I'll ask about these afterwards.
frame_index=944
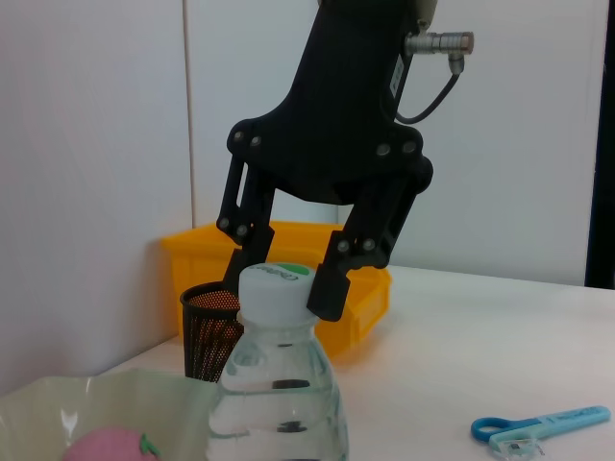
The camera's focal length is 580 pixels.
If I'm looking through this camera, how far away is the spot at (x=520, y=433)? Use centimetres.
44.5 cm
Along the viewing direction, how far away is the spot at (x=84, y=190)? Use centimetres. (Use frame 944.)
54.1 cm
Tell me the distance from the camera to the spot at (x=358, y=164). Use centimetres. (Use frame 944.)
23.6 cm
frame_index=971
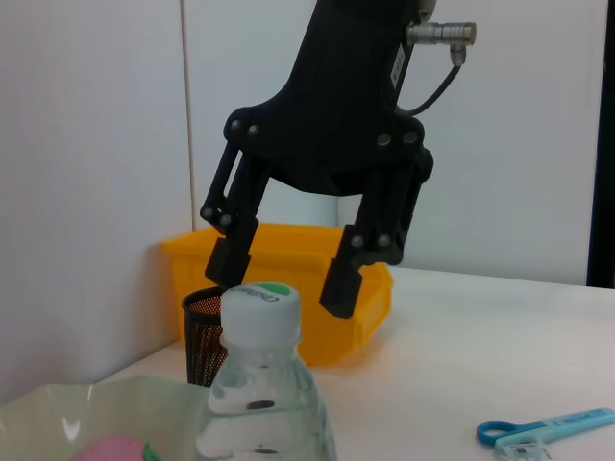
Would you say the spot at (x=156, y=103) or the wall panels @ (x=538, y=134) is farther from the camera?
the wall panels @ (x=538, y=134)
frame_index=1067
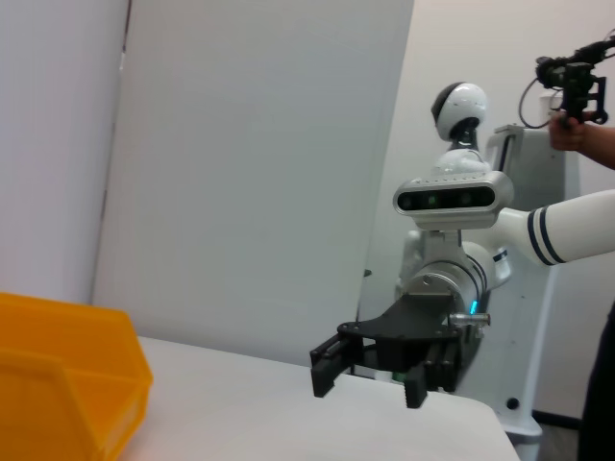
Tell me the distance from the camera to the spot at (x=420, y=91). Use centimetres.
261.6 cm
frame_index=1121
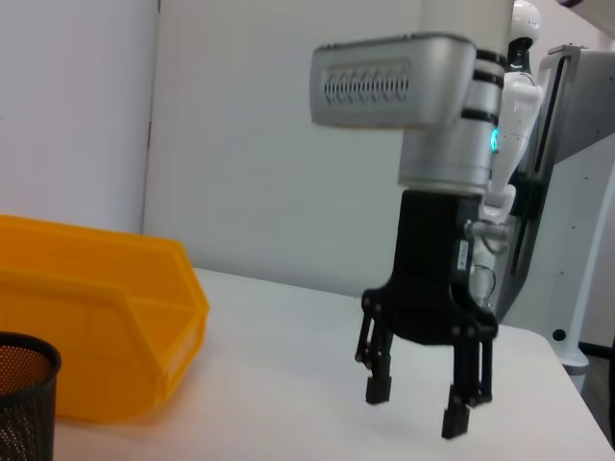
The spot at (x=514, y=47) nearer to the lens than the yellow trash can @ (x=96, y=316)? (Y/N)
N
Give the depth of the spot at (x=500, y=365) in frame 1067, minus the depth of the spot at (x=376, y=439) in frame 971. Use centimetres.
157.0 cm
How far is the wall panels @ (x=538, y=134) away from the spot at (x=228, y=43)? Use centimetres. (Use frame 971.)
47.2 cm
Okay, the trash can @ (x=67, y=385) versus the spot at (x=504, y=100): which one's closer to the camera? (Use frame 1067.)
the trash can @ (x=67, y=385)
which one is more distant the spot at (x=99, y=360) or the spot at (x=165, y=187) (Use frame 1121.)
the spot at (x=165, y=187)
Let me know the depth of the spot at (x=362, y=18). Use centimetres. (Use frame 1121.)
80.0 cm
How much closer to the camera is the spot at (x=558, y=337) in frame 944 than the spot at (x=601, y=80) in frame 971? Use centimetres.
16.8 cm
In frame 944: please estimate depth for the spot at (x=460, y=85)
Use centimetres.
91.8 cm
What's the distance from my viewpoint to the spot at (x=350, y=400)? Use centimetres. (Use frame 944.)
51.5 cm
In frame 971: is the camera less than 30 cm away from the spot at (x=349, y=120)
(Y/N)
Y
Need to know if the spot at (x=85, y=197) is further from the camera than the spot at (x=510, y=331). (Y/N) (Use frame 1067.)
N
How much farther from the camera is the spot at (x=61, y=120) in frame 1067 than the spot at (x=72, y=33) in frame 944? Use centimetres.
21.7 cm
